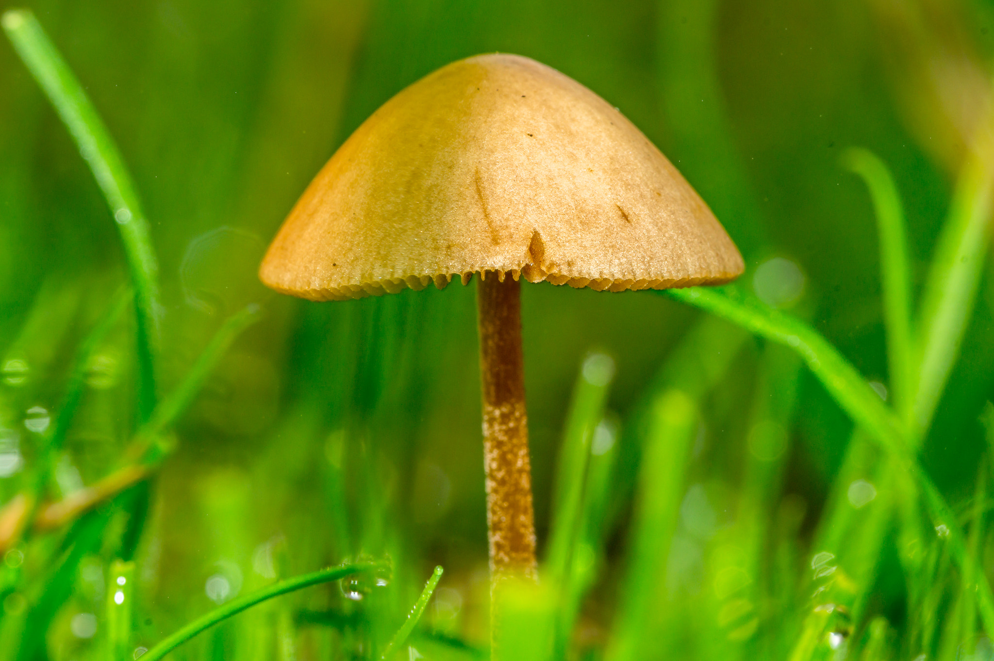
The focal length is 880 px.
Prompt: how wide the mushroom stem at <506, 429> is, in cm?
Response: About 0.2 centimeters

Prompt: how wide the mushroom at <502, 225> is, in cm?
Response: About 2.0 centimeters

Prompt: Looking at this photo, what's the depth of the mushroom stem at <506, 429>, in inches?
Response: About 1.6 inches

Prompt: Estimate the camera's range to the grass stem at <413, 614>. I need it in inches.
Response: About 1.4 inches

